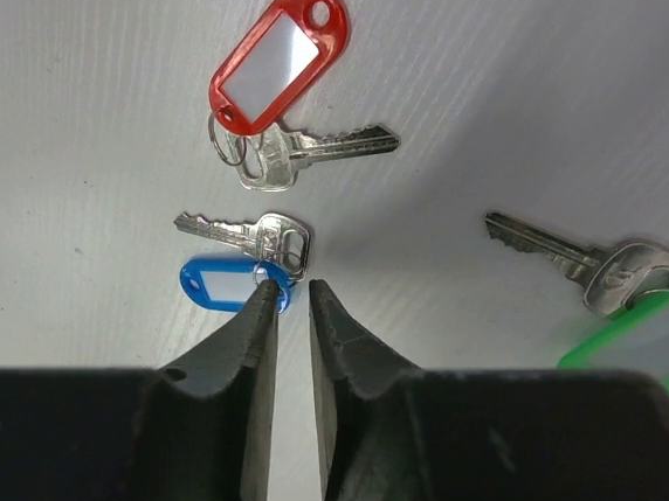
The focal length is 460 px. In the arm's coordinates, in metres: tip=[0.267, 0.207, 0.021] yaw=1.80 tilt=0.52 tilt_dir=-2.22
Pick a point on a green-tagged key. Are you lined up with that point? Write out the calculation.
Green-tagged key: pixel (612, 275)
Where the gripper would land: (305, 269)
Gap right in the picture ≈ 0.088 m
Gap up in the picture ≈ 0.018 m
Picture right, in the arm's axes = (cos(yaw), sin(yaw)) = (cos(1.80), sin(1.80)) = (-0.227, 0.974)
Picture up, in the arm's axes = (-sin(yaw), cos(yaw)) = (-0.974, -0.227)
Move = gap right · picture right + gap up · picture up = 0.088 · (-0.227, 0.974) + 0.018 · (-0.974, -0.227) = (-0.038, 0.082) m
Goal = tip + move = (0.267, 0.207) + (-0.038, 0.082) = (0.229, 0.289) m
Length of the move = √((-0.038)² + 0.082²) = 0.090 m
Lined up (within 0.02 m)? 0.090 ≥ 0.02, so no
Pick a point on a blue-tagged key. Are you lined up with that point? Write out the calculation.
Blue-tagged key: pixel (220, 284)
Where the gripper would land: (305, 269)
Gap right in the picture ≈ -0.034 m
Gap up in the picture ≈ -0.015 m
Picture right, in the arm's axes = (cos(yaw), sin(yaw)) = (cos(1.80), sin(1.80)) = (-0.227, 0.974)
Picture up, in the arm's axes = (-sin(yaw), cos(yaw)) = (-0.974, -0.227)
Move = gap right · picture right + gap up · picture up = -0.034 · (-0.227, 0.974) + (-0.015) · (-0.974, -0.227) = (0.022, -0.030) m
Goal = tip + move = (0.267, 0.207) + (0.022, -0.030) = (0.289, 0.177) m
Length of the move = √(0.022² + (-0.030)²) = 0.037 m
Lined up (within 0.02 m)? 0.037 ≥ 0.02, so no
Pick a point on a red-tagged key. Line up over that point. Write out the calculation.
Red-tagged key: pixel (301, 35)
Where the gripper would land: (305, 269)
Gap right in the picture ≈ -0.001 m
Gap up in the picture ≈ 0.075 m
Picture right, in the arm's axes = (cos(yaw), sin(yaw)) = (cos(1.80), sin(1.80)) = (-0.227, 0.974)
Picture up, in the arm's axes = (-sin(yaw), cos(yaw)) = (-0.974, -0.227)
Move = gap right · picture right + gap up · picture up = -0.001 · (-0.227, 0.974) + 0.075 · (-0.974, -0.227) = (-0.073, -0.018) m
Goal = tip + move = (0.267, 0.207) + (-0.073, -0.018) = (0.194, 0.189) m
Length of the move = √((-0.073)² + (-0.018)²) = 0.075 m
Already lined up (within 0.02 m)? 0.075 ≥ 0.02, so no
